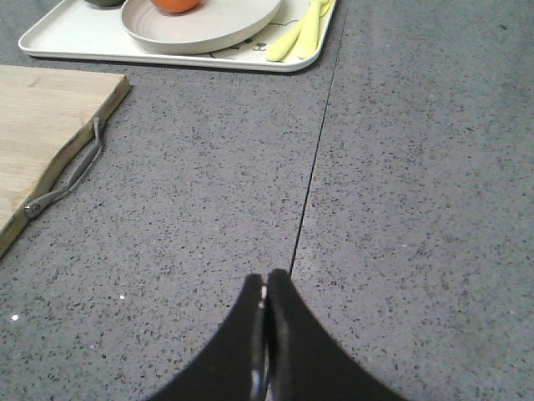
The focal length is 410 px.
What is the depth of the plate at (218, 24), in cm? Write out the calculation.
Actual size ≈ 16.8 cm
Opposite edges: (123, 27), (264, 27)
Apparent size = 264 - 123 = 141 px
Depth = focal length × actual size / apparent size = 410 × 16.8 / 141 = 48.9 cm
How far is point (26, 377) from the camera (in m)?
0.256
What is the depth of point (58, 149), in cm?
36.6
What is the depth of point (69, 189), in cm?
35.4
